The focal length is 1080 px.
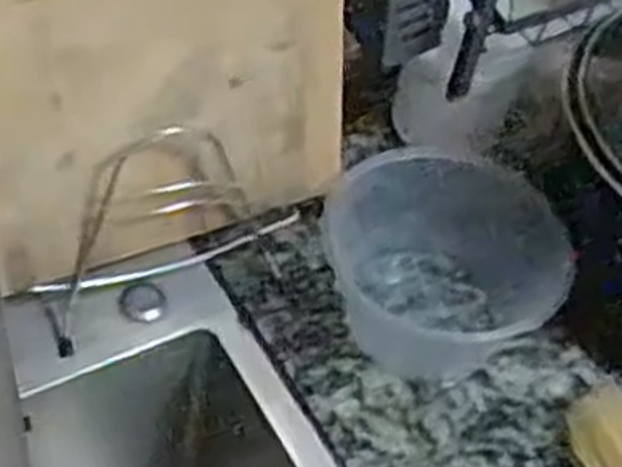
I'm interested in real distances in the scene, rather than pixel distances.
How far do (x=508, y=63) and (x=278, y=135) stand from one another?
165mm

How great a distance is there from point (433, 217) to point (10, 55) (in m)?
0.30

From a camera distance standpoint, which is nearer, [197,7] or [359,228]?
[197,7]

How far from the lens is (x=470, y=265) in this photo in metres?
0.70

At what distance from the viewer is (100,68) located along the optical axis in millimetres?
547

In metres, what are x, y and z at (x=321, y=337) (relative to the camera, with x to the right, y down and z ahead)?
(0.005, 0.064, 0.678)

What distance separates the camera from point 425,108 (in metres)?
0.73

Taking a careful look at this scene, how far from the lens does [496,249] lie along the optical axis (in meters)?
0.70

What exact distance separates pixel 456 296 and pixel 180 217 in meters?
0.18

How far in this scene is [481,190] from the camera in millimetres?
694

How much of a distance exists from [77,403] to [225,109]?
30.1cm

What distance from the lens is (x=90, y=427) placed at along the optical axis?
0.79 metres

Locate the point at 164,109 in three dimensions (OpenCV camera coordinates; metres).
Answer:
(-0.080, -0.067, 0.580)

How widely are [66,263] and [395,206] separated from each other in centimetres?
21.3

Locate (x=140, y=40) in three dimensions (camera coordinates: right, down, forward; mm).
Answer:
(-89, -100, 553)

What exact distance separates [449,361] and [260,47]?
0.22 metres

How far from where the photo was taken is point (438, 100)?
2.352 feet

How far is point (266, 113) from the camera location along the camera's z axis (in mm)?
610

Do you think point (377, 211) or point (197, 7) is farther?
point (377, 211)

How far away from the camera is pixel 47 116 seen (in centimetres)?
54.3
